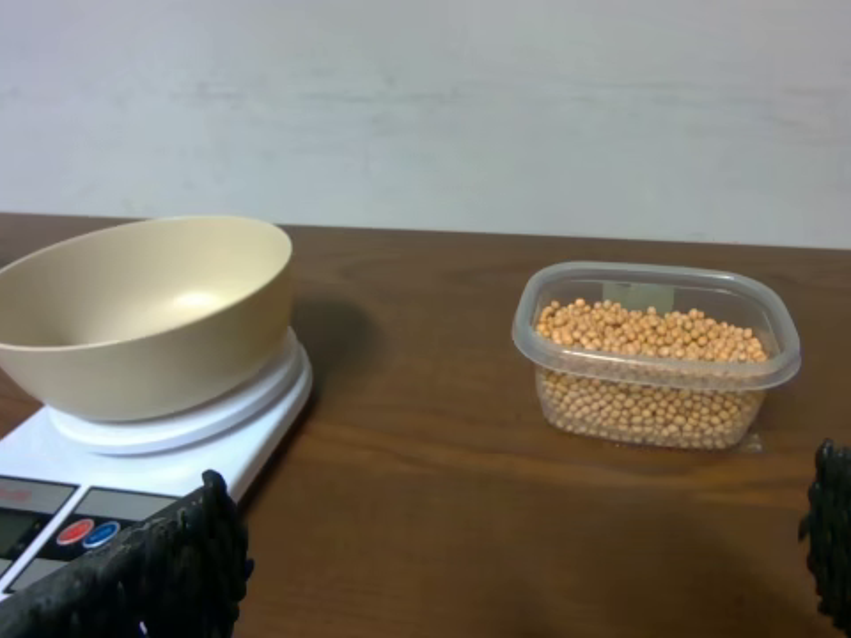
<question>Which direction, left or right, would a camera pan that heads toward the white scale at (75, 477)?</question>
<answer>Left.</answer>
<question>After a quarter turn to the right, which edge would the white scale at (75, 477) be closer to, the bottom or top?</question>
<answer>Top.</answer>
